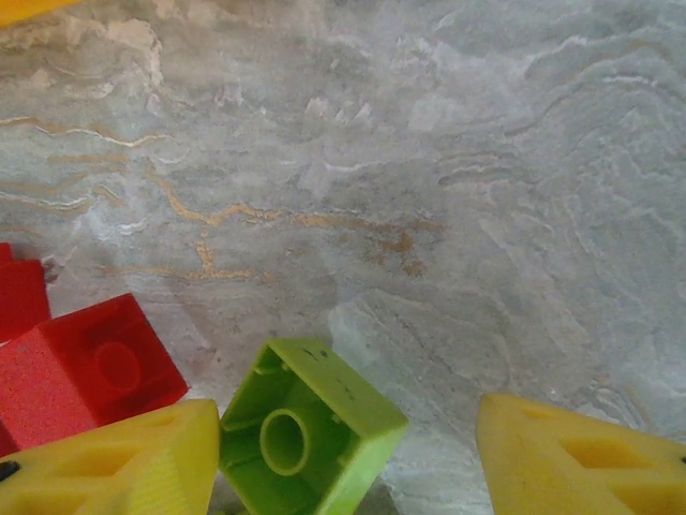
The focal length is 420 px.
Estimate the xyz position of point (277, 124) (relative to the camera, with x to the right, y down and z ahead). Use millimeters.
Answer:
(-17, -33, 104)

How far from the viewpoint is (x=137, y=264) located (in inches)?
4.42

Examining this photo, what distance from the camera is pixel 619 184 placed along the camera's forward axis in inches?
3.87

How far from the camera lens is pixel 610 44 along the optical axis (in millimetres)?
95

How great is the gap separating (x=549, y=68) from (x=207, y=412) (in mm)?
108

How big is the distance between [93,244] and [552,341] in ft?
0.403

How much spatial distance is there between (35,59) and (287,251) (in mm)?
83

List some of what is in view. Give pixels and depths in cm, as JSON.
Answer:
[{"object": "lime green brick", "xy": [306, 428], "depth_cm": 8.5}, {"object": "red brick", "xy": [90, 371], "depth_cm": 9.0}]

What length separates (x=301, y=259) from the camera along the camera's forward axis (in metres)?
0.108

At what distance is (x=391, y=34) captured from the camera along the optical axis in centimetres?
9.9

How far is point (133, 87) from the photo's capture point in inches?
4.19

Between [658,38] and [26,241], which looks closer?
[658,38]

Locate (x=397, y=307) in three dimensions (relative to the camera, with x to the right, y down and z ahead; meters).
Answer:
(0.013, 0.013, 0.107)

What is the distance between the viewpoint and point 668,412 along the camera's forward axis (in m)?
0.104

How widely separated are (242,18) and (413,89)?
4.5 cm

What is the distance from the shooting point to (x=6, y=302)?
10.4cm
